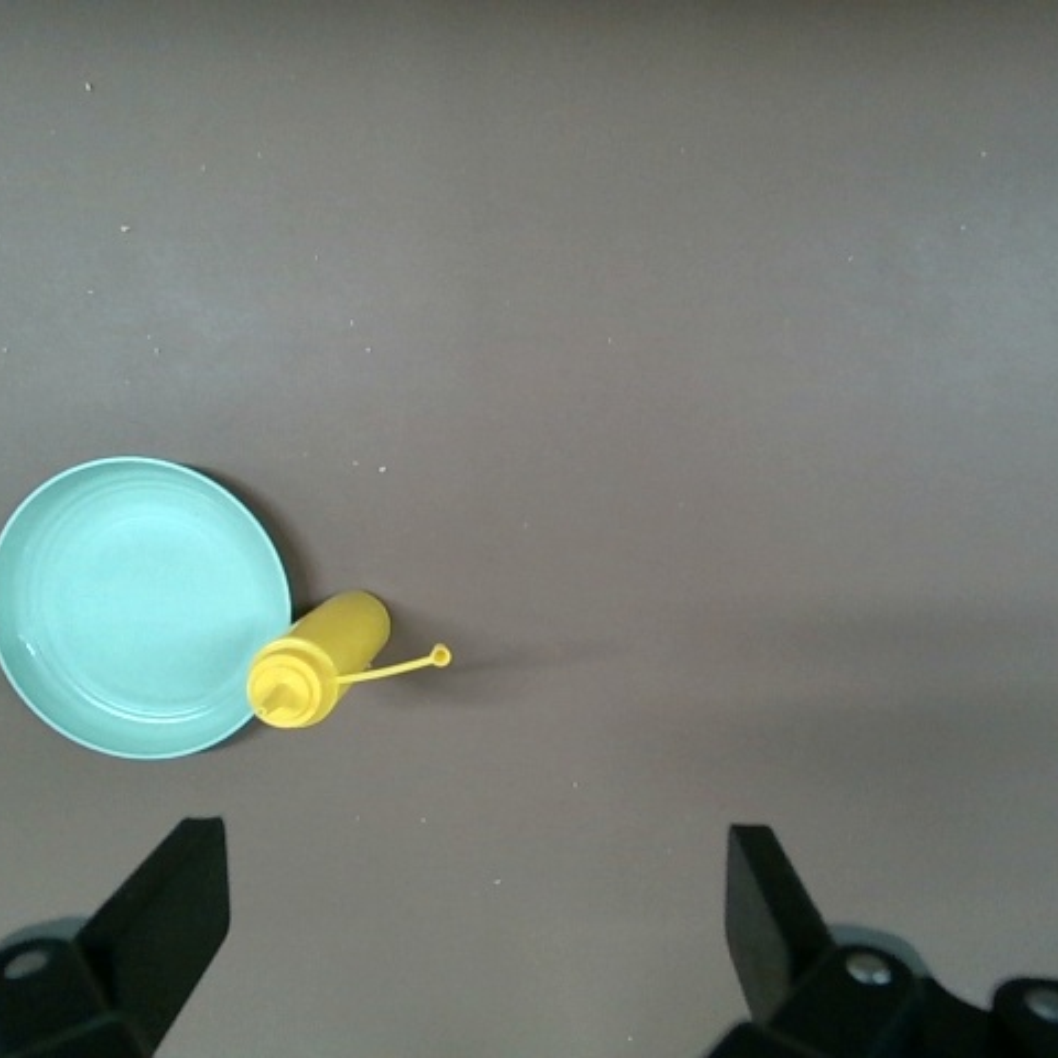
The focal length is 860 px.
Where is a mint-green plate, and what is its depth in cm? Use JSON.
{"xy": [135, 583], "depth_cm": 56.3}
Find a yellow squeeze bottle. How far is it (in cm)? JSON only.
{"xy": [303, 673], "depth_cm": 41.8}
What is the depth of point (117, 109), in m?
0.531
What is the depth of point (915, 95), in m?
0.523
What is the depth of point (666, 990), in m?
0.597
